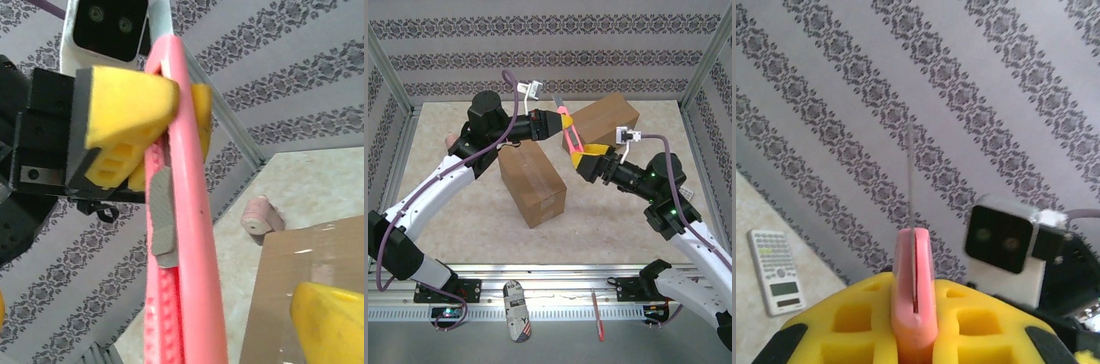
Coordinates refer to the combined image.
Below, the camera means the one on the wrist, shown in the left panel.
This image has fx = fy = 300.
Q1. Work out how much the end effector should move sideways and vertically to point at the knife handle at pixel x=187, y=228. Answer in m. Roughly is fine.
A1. right 0.01, then up 0.02

